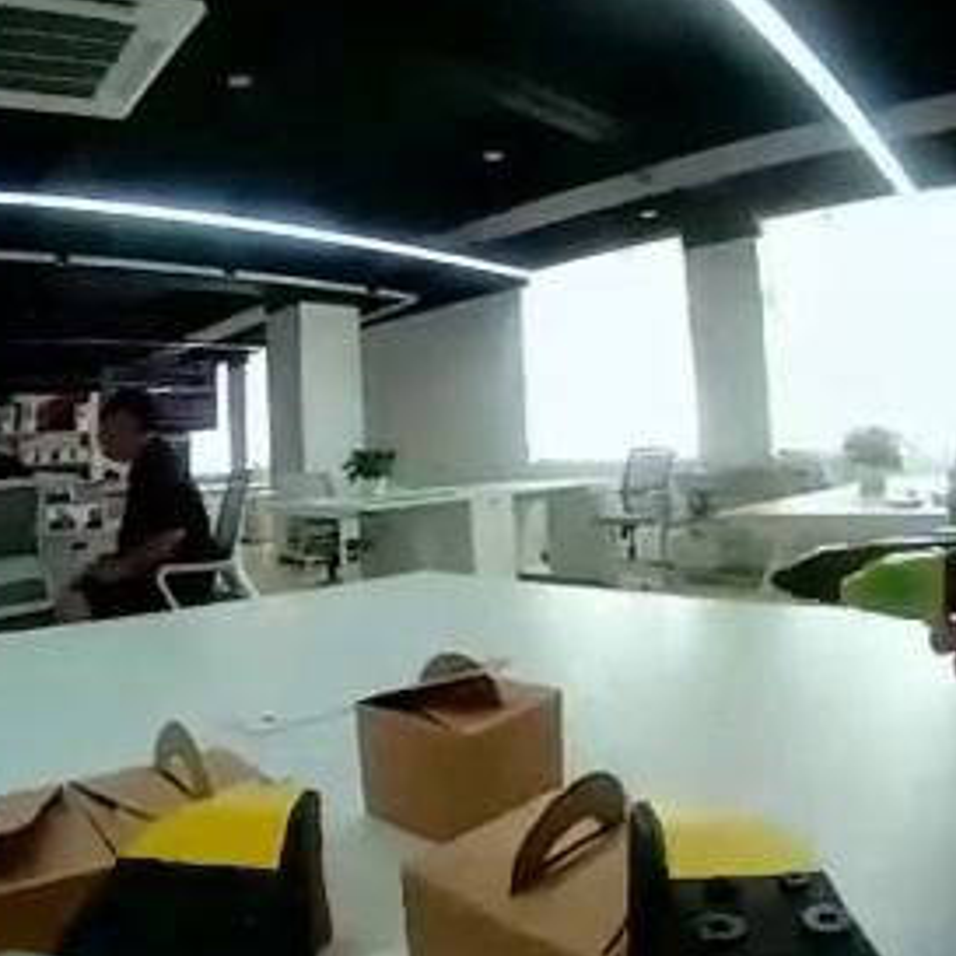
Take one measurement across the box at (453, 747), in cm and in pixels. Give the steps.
Physical span ≈ 13.1 cm
Edge pixels: (358, 747), (562, 747)
Span in the image = 562 - 358 = 204 px
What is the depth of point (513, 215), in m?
4.937
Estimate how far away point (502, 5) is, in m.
2.501
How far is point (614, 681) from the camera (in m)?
0.731
